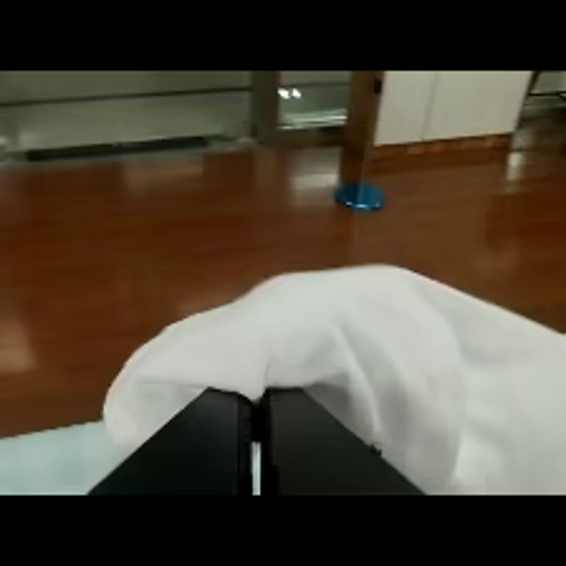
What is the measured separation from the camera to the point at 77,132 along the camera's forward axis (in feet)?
4.448
